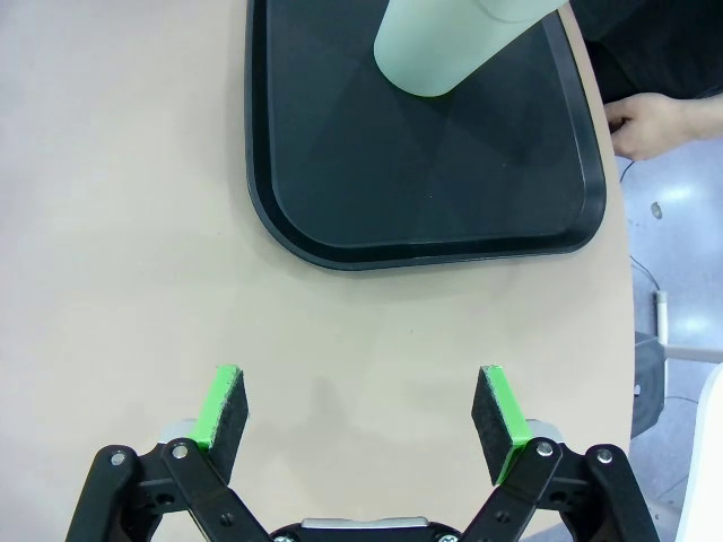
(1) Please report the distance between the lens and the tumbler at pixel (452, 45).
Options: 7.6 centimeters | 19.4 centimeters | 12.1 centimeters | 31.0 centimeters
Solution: 19.4 centimeters
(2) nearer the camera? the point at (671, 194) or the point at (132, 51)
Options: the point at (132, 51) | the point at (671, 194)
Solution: the point at (132, 51)
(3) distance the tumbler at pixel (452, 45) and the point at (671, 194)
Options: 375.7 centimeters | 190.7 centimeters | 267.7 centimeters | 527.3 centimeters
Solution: 190.7 centimeters
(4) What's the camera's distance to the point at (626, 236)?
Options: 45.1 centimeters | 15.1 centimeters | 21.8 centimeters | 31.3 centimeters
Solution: 31.3 centimeters
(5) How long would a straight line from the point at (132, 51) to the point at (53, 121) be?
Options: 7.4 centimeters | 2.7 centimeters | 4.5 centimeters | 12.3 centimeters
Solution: 7.4 centimeters
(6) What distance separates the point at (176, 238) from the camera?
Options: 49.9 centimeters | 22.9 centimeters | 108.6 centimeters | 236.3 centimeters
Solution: 22.9 centimeters
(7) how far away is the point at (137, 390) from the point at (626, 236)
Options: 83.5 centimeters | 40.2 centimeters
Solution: 40.2 centimeters
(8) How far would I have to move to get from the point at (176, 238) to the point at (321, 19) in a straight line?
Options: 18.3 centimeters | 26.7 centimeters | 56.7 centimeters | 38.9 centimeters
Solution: 18.3 centimeters
